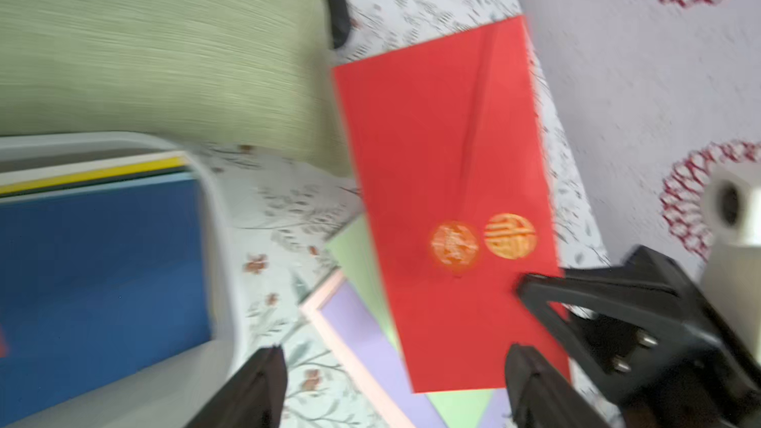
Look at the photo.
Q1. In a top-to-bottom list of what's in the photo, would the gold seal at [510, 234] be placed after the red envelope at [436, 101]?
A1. yes

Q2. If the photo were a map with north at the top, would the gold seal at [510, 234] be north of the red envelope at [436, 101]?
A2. no

